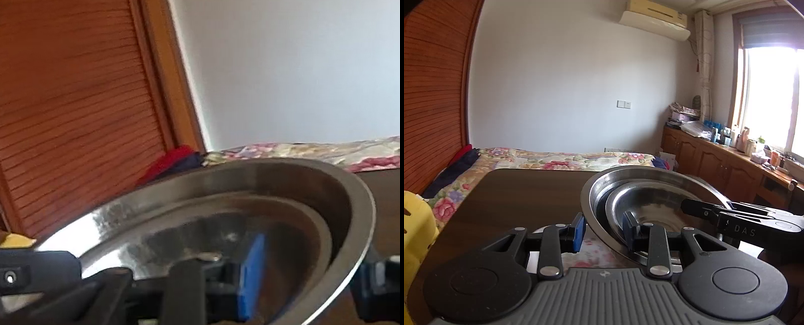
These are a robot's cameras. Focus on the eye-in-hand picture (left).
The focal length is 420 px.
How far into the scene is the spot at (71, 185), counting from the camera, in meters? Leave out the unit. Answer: 1.13
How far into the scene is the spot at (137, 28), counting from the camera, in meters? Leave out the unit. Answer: 1.39
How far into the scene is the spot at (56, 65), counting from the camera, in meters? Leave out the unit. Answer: 1.12
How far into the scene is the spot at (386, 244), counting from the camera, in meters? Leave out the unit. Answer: 0.30
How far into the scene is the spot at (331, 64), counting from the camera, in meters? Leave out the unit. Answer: 2.04
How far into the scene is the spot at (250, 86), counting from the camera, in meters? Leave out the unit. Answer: 2.33
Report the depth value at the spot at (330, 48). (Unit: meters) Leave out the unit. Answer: 2.02
